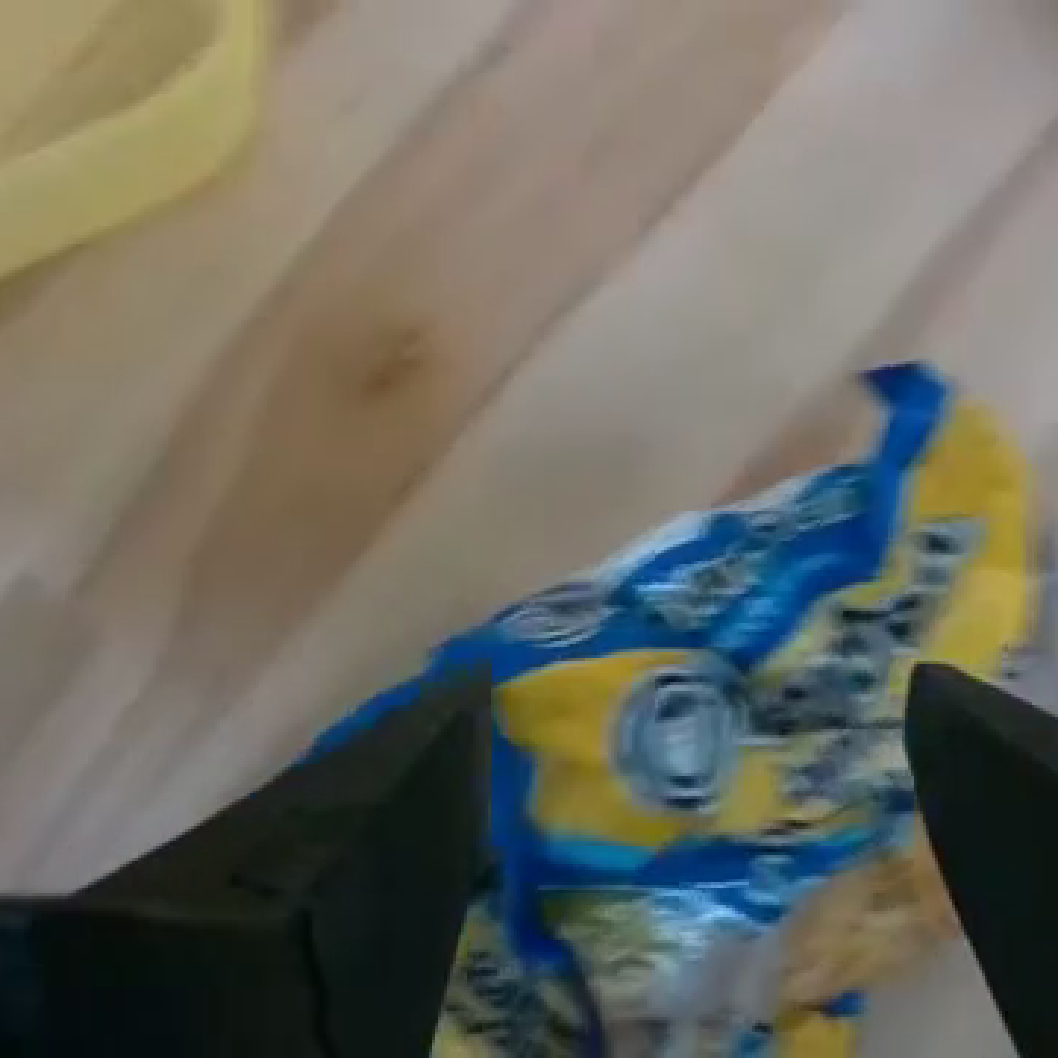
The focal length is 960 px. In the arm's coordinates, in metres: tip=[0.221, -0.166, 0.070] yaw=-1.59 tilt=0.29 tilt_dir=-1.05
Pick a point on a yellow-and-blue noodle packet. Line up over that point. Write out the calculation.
Yellow-and-blue noodle packet: at (771, 706)
Going straight down, the gripper lands at: (656, 651)
Offset right in the picture ≈ 0.016 m
Offset up in the picture ≈ -0.009 m
Picture right, in the arm's axes = (cos(yaw), sin(yaw)) = (cos(-1.59), sin(-1.59)) = (-0.019, -1.000)
Picture up, in the arm's axes = (-sin(yaw), cos(yaw)) = (1.000, -0.019)
Move = offset right × picture right + offset up × picture up = 0.016 × (-0.019, -1.000) + (-0.009) × (1.000, -0.019) = (-0.009, -0.016) m
New position = tip + move = (0.221, -0.166) + (-0.009, -0.016) = (0.212, -0.182) m
Distance to move = √((-0.009)² + (-0.016)²) = 0.018 m
Lined up already (within 0.02 m)? 0.018 < 0.02, so yes
